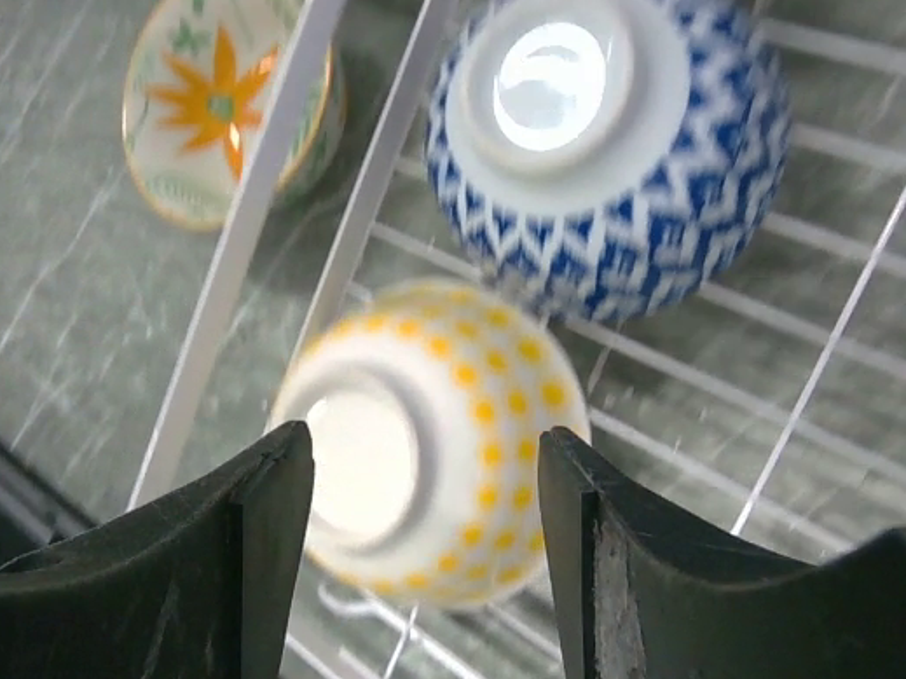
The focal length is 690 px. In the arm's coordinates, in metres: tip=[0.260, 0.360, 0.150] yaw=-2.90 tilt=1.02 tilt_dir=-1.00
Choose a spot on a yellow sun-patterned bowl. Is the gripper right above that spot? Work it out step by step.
Yellow sun-patterned bowl: pixel (428, 397)
Going straight down, the gripper lands at: (603, 418)
Offset right in the image: about -0.027 m
Offset up in the image: about 0.008 m
Image right, in the arm's axes = (cos(yaw), sin(yaw)) = (cos(-2.90), sin(-2.90)) = (-0.971, -0.239)
Image up, in the arm's axes = (-sin(yaw), cos(yaw)) = (0.239, -0.971)
Move = offset right * image right + offset up * image up = -0.027 * (-0.971, -0.239) + 0.008 * (0.239, -0.971) = (0.028, -0.001) m
New position = tip + move = (0.260, 0.360) + (0.028, -0.001) = (0.288, 0.359) m
Distance to move = sqrt(0.028^2 + (-0.001)^2) = 0.028 m
Lined up (within 0.02 m)? 0.028 >= 0.02, so no
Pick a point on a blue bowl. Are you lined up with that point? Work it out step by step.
Blue bowl: pixel (610, 234)
Going straight down, the gripper lands at: (603, 418)
Offset right in the image: about 0.025 m
Offset up in the image: about 0.052 m
Image right, in the arm's axes = (cos(yaw), sin(yaw)) = (cos(-2.90), sin(-2.90)) = (-0.971, -0.239)
Image up, in the arm's axes = (-sin(yaw), cos(yaw)) = (0.239, -0.971)
Move = offset right * image right + offset up * image up = 0.025 * (-0.971, -0.239) + 0.052 * (0.239, -0.971) = (-0.012, -0.056) m
New position = tip + move = (0.260, 0.360) + (-0.012, -0.056) = (0.248, 0.304) m
Distance to move = sqrt((-0.012)^2 + (-0.056)^2) = 0.057 m
Lined up (within 0.02 m)? 0.057 >= 0.02, so no
